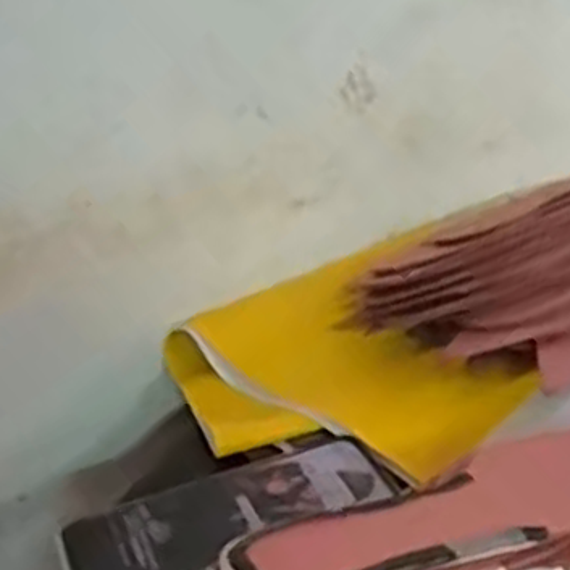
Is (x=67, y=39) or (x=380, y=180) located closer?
(x=67, y=39)

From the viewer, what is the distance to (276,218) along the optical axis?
664 millimetres

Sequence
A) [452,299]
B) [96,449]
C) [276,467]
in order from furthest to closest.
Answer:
[96,449] > [452,299] > [276,467]

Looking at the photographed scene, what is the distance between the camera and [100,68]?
1.866ft

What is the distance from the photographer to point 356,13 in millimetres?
642

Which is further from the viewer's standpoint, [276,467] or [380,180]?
[380,180]

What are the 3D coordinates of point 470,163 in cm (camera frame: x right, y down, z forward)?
(12.8, -8.4, 72.3)

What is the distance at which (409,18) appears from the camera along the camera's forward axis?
67.2 cm

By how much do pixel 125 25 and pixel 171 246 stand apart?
5.53 inches

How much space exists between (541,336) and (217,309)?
0.202 m

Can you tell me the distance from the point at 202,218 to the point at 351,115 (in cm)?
11.6

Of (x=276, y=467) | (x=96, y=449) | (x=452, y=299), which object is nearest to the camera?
(x=276, y=467)

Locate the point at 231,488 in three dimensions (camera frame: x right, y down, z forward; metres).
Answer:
(-0.027, 0.104, 0.531)

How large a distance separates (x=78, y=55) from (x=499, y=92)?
307mm

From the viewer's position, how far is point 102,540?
1.641 feet

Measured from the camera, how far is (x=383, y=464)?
21.52 inches

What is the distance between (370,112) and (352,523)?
1.060 feet

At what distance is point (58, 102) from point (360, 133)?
20.1 centimetres

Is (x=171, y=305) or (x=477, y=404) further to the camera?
(x=171, y=305)

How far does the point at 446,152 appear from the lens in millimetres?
711

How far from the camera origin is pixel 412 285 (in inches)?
23.27

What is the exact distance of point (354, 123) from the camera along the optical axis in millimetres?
665

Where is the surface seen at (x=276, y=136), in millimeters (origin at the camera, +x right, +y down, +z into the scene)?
(-5, -91, 637)
